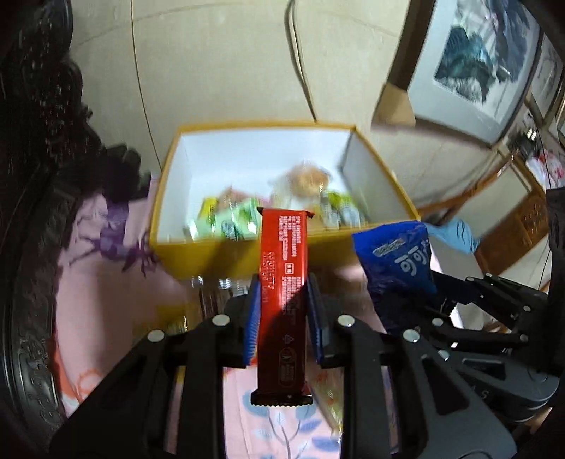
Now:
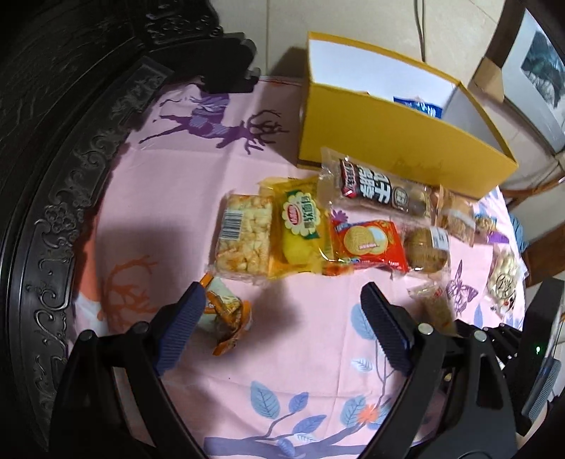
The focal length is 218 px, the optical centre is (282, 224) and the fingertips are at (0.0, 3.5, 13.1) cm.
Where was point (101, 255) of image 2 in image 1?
[67, 367]
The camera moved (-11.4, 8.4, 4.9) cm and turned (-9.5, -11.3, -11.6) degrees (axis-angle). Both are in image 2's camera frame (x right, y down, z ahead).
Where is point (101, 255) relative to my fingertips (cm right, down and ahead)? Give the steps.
Match in image 1: (67, 367)
Lens distortion: too large to triangulate
Depth ~ 18.6 cm
Right of the camera ~ -21.1 cm
Down from the camera ~ 3.5 cm
Offset = (right, down, depth) - fingertips = (-21.1, 3.5, 18.6) - (0.0, 3.5, 13.1) = (-21.1, 0.0, 5.5) cm
Would the fingertips close on that exact spot? no
